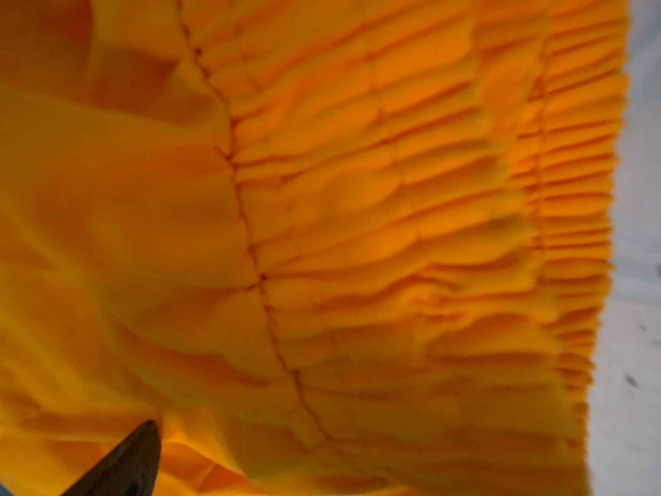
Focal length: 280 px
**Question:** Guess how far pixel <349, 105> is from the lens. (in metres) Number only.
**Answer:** 0.066

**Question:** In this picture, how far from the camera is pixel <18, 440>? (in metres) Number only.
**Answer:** 0.102

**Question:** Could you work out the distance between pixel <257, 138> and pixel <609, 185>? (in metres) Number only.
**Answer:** 0.092

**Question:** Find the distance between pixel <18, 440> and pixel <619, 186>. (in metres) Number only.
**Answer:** 0.234

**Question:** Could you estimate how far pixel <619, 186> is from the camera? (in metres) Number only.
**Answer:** 0.083

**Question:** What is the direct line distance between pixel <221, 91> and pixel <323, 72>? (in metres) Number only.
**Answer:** 0.025

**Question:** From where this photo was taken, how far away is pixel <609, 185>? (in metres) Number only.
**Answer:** 0.084

